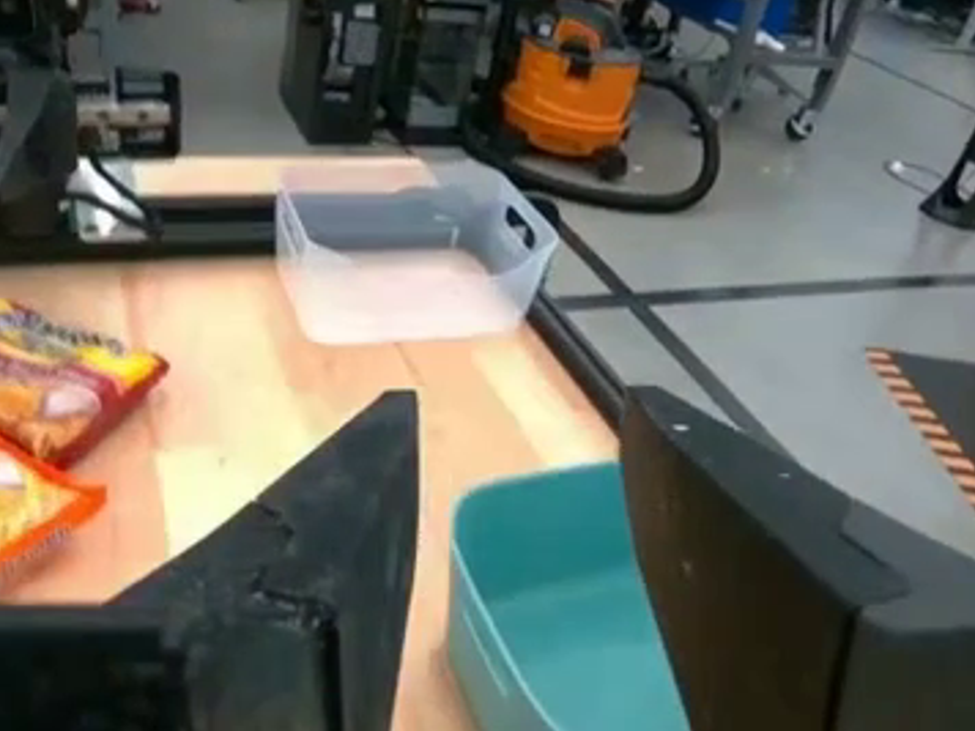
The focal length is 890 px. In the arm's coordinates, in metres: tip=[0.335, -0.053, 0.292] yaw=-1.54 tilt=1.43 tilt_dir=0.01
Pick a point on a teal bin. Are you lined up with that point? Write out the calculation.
Teal bin: at (551, 633)
Where the gripper would land if it went straight down: below the image
Gap right in the image ~ 0.097 m
Gap up in the image ~ 0.219 m
Image right, in the arm's axes = (cos(yaw), sin(yaw)) = (cos(-1.54), sin(-1.54)) = (0.031, -1.000)
Image up, in the arm's axes = (-sin(yaw), cos(yaw)) = (1.000, 0.031)
Move = gap right * image right + gap up * image up = 0.097 * (0.031, -1.000) + 0.219 * (1.000, 0.031) = (0.222, -0.090) m
New position = tip + move = (0.335, -0.053) + (0.222, -0.090) = (0.557, -0.143) m
Distance to move = sqrt(0.222**2 + (-0.090)**2) = 0.240 m
Lined up (within 0.02 m)? 0.240 >= 0.02, so no
